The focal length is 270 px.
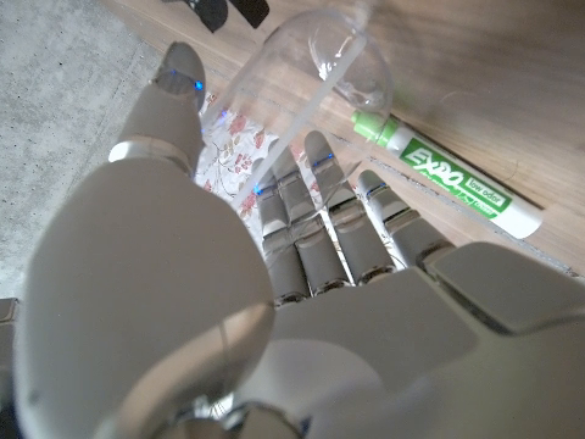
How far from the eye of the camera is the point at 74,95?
60.6cm

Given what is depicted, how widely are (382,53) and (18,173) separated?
824 millimetres

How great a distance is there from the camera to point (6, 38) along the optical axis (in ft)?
1.613

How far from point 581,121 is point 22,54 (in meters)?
0.797

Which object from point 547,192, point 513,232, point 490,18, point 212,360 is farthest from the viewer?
point 513,232

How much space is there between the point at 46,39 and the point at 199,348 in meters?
0.765

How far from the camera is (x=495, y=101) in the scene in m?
0.109

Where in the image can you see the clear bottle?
(317, 67)

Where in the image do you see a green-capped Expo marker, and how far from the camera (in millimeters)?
(449,181), 166 millimeters

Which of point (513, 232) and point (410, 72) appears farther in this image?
point (513, 232)

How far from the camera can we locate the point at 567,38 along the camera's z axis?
0.240ft

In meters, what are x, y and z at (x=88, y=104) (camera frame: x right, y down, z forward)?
(-0.488, -0.252, 0.634)

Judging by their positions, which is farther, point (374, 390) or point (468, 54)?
point (468, 54)

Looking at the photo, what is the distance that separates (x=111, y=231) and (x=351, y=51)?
0.108 meters

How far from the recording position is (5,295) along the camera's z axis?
2.349ft

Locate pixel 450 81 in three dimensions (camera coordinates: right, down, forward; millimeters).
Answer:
(64, -51, 114)

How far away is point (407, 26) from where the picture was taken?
103 millimetres

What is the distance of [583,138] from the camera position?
9.8 cm

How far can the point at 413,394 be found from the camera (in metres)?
0.048
